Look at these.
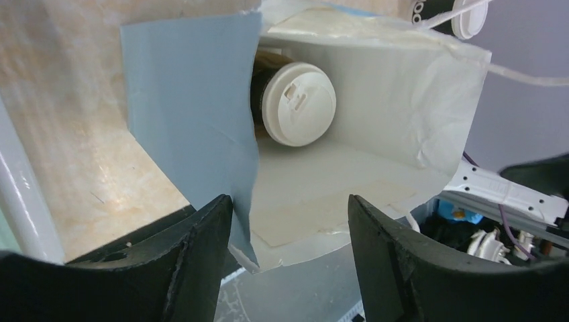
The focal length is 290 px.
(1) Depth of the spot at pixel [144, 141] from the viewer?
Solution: 26.5 cm.
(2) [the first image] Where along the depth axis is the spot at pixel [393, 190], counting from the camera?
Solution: 24.8 cm.
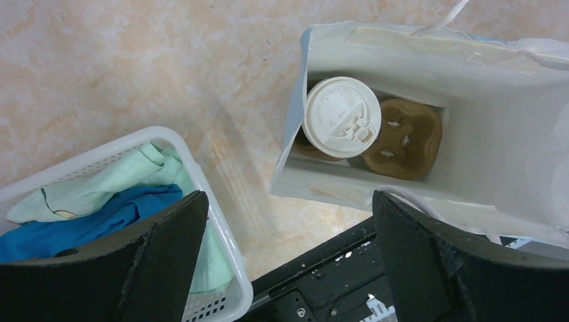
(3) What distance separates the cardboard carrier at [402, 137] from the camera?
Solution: 44.0 cm.
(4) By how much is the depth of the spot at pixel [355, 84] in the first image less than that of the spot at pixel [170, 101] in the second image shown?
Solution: 12.1 cm.
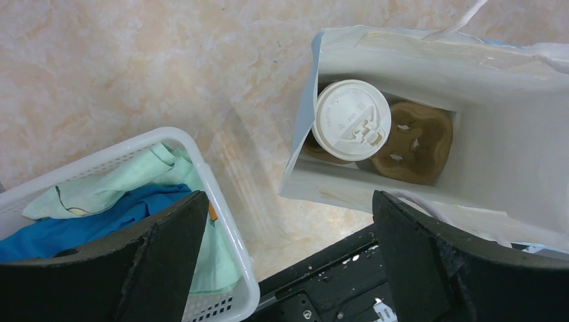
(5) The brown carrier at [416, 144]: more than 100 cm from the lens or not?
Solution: No.
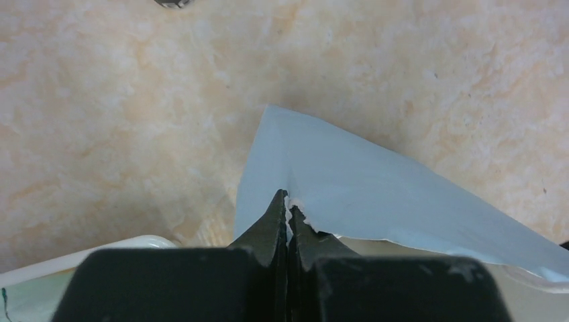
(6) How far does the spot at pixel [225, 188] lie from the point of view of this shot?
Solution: 40.1 cm.
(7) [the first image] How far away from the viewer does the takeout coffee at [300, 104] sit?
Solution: 30.0 cm.
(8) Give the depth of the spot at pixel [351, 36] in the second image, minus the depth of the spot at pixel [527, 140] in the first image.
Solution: -47.1 cm.
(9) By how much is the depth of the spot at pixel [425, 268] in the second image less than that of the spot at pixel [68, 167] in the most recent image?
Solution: 29.8 cm.
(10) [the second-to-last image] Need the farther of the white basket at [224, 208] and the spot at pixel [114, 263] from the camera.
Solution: The white basket at [224, 208].
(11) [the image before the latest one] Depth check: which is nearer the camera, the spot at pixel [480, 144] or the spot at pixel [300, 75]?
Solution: The spot at pixel [480, 144].
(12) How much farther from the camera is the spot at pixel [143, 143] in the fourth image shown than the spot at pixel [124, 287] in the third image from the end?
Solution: 31.6 cm.
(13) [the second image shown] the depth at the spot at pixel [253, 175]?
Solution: 45.4 cm.
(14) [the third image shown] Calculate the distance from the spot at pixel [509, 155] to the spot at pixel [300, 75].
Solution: 28.2 cm.
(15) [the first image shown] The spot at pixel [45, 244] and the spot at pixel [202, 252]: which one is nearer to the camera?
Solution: The spot at pixel [202, 252].
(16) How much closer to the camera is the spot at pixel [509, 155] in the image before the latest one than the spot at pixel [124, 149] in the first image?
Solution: 5.1 cm.
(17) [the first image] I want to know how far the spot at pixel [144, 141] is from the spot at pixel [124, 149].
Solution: 8.4 cm.
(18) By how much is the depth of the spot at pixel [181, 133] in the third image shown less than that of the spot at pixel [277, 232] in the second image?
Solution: 11.7 cm.
